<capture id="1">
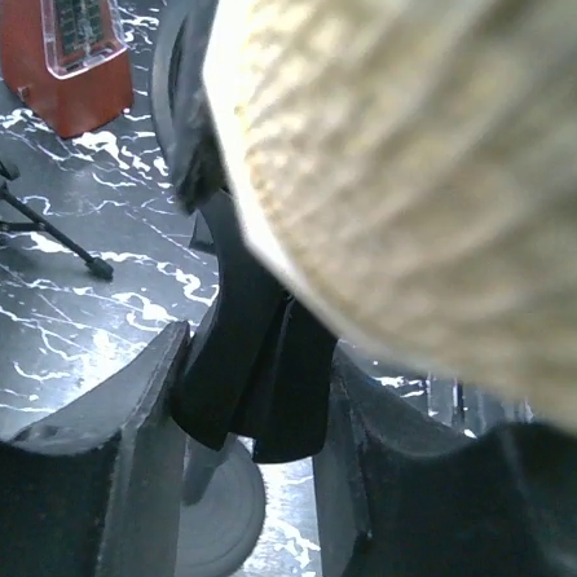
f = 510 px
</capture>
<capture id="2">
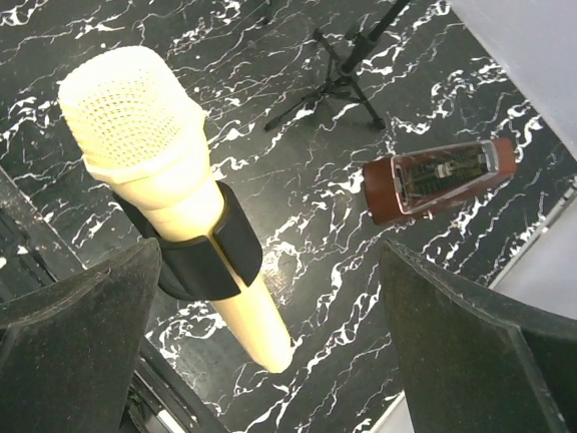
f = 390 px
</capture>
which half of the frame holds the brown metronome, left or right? Right.
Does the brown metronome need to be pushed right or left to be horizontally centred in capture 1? Right.
